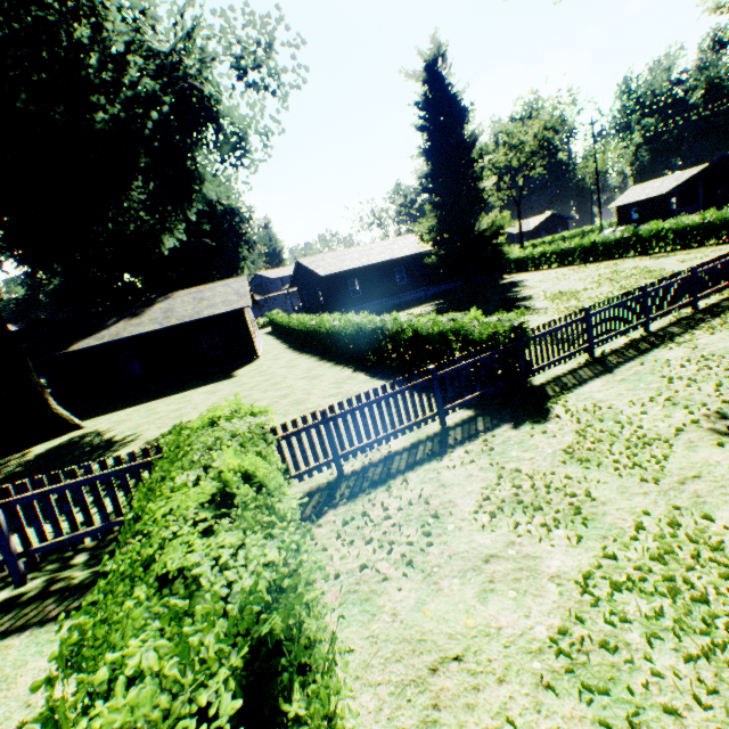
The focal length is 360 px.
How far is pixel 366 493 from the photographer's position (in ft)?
20.5

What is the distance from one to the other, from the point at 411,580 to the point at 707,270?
14169mm

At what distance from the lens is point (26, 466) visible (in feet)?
43.4

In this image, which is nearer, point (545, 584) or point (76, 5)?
point (545, 584)

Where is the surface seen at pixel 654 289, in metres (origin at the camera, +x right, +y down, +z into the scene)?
(8.53, -2.20, 10.73)

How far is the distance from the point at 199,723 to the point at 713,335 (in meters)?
12.5

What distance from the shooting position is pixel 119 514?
5734mm

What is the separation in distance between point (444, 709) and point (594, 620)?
158 centimetres

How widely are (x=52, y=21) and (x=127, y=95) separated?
217 cm

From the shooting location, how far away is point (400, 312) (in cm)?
3041

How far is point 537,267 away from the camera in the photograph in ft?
119

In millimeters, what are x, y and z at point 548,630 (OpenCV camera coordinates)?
(1728, 2498, 3424)

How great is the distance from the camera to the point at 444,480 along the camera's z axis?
613 centimetres

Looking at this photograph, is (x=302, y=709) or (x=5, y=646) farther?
(x=5, y=646)

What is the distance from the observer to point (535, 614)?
3.60m

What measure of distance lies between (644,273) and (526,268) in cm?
1829

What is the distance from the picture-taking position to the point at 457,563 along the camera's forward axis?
4422mm

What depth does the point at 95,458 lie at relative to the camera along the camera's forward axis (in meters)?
12.1

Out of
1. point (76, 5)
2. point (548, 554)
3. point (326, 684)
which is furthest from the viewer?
point (76, 5)

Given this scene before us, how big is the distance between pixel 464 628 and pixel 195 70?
2288 cm

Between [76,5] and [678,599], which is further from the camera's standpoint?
[76,5]

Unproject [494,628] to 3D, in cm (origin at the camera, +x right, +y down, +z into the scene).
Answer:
(128, 258, 357)

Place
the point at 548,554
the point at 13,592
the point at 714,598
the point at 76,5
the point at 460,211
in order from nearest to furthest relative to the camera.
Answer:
the point at 714,598 < the point at 548,554 < the point at 13,592 < the point at 76,5 < the point at 460,211
